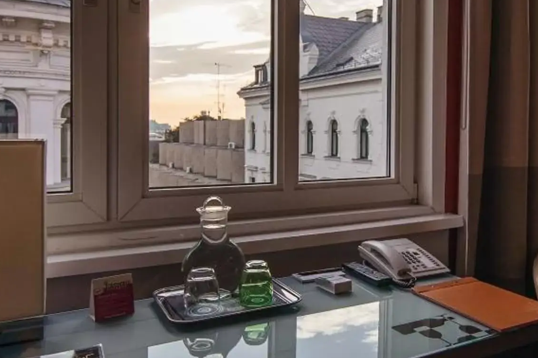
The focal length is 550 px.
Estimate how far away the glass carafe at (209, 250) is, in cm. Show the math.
Edges: (207, 198), (185, 279)
Physical span parallel to the image plane ≈ 19.8 cm
Span in pixels = sqrt((207 - 185)^2 + (279 - 198)^2) = 84 px
Depth = focal length * physical span / span in pixels = 550 * 19.8 / 84 = 129.6 cm
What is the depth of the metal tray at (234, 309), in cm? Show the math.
Edges: (157, 309), (301, 298)
Physical span parallel to the image plane ≈ 31.7 cm
Span in pixels = sqrt((301 - 157)^2 + (309 - 298)^2) = 144 px
Depth = focal length * physical span / span in pixels = 550 * 31.7 / 144 = 121.1 cm
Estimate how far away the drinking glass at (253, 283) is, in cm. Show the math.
Edges: (256, 259), (256, 307)
Physical span parallel to the image plane ≈ 11.0 cm
Span in pixels = 307 - 259 = 48 px
Depth = focal length * physical span / span in pixels = 550 * 11.0 / 48 = 126.0 cm
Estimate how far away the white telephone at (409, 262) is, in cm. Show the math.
Edges: (358, 247), (449, 273)
Physical span parallel to the image plane ≈ 25.7 cm
Span in pixels = sqrt((449 - 358)^2 + (273 - 247)^2) = 95 px
Depth = focal length * physical span / span in pixels = 550 * 25.7 / 95 = 148.8 cm
